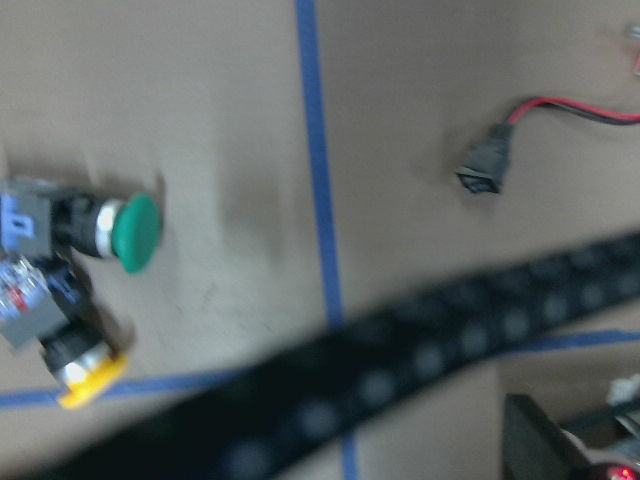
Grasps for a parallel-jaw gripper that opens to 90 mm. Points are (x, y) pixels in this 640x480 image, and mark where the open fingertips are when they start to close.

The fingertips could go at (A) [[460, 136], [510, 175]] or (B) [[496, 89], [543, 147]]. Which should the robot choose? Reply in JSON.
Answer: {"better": "A", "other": "slips"}

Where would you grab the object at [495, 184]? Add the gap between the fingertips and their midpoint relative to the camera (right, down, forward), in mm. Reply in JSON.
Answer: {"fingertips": [[460, 129], [512, 181]], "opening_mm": 42, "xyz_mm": [88, -46, 250]}

